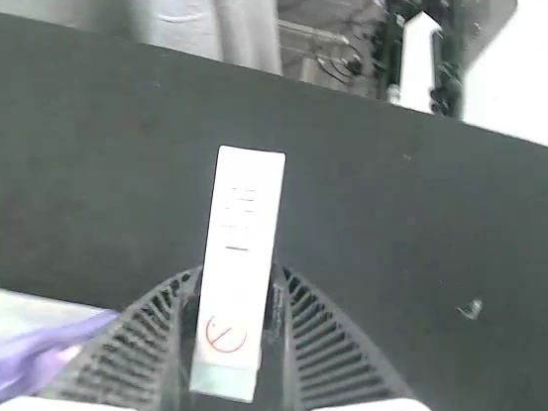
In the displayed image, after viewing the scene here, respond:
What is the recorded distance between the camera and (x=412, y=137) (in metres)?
0.400

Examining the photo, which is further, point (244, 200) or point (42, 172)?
point (42, 172)

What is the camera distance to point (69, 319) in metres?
0.320

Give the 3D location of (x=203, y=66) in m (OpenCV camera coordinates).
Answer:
(-0.062, -0.122, 0.394)

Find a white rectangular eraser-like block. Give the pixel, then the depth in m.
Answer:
[246, 210], 0.121 m

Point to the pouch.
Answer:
(7,348)

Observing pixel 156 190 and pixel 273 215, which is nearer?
pixel 273 215

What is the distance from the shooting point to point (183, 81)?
0.387 metres

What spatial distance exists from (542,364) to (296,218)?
219 millimetres

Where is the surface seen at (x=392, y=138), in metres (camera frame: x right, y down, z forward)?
(0.104, -0.059, 0.397)

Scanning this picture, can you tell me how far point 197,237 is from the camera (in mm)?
350

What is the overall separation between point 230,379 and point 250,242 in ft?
0.118

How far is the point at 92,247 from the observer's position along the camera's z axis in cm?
33.5

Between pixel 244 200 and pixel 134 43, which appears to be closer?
pixel 244 200

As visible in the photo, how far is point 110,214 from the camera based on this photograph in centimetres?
34.4

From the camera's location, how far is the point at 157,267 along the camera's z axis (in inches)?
13.27

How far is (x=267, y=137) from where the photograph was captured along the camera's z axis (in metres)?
0.382

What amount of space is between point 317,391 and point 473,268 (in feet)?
1.053

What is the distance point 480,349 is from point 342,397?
31.1cm
